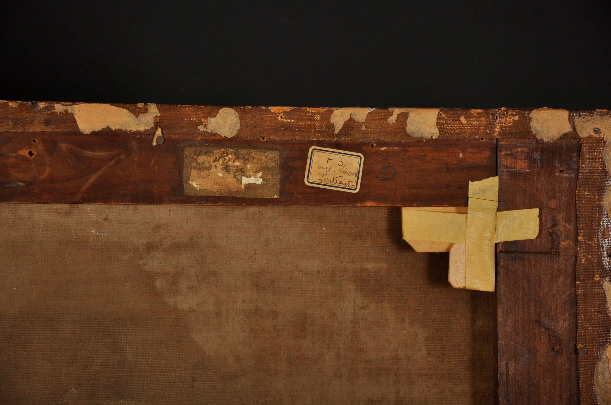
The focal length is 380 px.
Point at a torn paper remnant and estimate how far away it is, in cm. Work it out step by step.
Location: (109, 117)
Edges: (55, 110), (154, 120)
Size in the image = √((154 − 55)² + (120 − 110)²) = 100 px
Actual size ≈ 8.1 cm
Distance = focal length × actual size / size in the image = 380 × 8.1 / 100 = 30.8 cm
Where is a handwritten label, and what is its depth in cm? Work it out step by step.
Location: (334, 169)
Edges: (307, 165), (361, 174)
Size in the image = √((361 − 307)² + (174 − 165)²) = 55 px
Actual size ≈ 4.6 cm
Distance = focal length × actual size / size in the image = 380 × 4.6 / 55 = 31.8 cm
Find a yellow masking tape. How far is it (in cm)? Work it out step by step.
Location: (479, 245)
Edges: (478, 289), (488, 192)
Size in the image = √((488 − 478)² + (289 − 192)²) = 98 px
Actual size ≈ 8.0 cm
Distance = focal length × actual size / size in the image = 380 × 8.0 / 98 = 31.0 cm
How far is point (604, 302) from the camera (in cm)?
31.9
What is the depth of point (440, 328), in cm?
33.5
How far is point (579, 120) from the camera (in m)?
0.318
